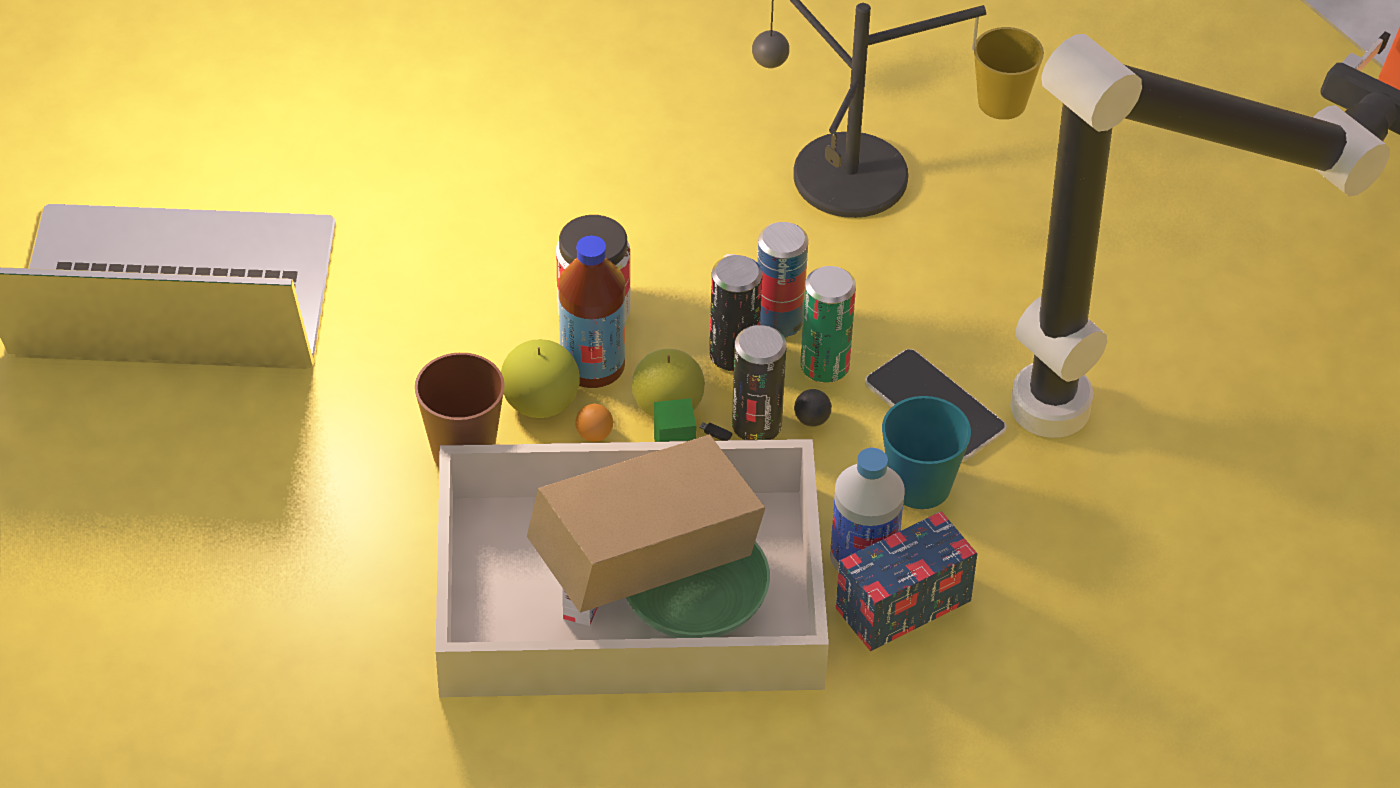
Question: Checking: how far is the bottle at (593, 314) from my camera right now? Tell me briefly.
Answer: 3.33m.

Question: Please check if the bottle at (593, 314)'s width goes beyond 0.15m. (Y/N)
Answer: N

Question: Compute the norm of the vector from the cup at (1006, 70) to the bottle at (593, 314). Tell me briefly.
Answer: Just about 0.59m.

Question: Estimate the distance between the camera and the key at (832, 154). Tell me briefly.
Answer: Depth: 3.46m.

